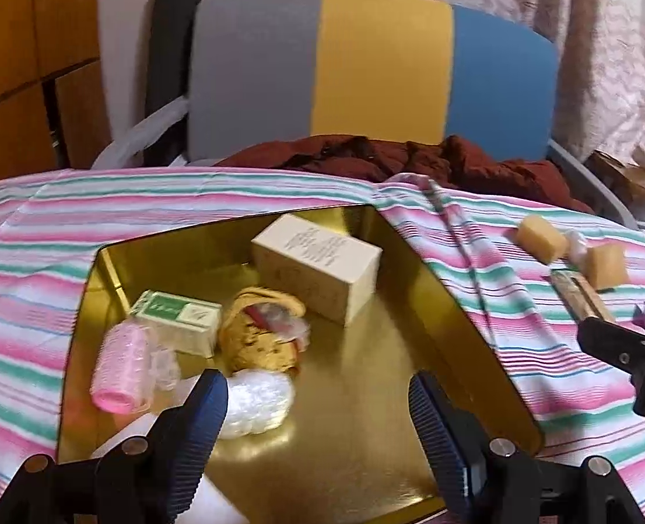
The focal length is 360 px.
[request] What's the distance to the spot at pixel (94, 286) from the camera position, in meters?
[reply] 0.26 metres
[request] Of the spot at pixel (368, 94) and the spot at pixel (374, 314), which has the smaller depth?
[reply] The spot at pixel (374, 314)
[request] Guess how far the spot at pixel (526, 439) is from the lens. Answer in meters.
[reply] 0.17 metres
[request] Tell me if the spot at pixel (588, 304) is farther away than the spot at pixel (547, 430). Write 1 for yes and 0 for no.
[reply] 1
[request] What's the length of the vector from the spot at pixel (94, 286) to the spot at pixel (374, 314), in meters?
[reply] 0.24 metres
